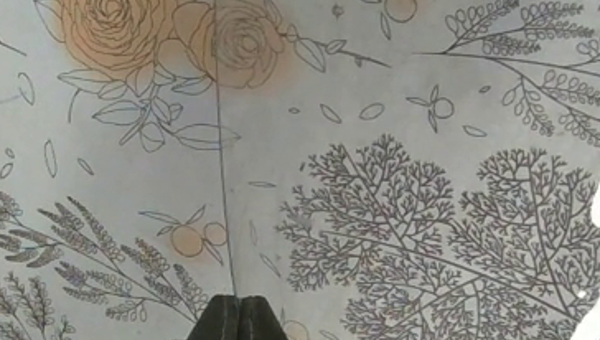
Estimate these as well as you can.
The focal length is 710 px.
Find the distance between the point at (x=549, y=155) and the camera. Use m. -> ~0.199 metres
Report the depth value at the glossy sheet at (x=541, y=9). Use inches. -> ~7.5 inches
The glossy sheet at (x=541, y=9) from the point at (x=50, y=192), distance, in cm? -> ~16.5 centimetres
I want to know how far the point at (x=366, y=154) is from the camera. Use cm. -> ~21.1 centimetres
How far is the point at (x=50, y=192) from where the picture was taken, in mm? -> ~242 millimetres
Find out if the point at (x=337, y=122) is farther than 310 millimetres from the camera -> No
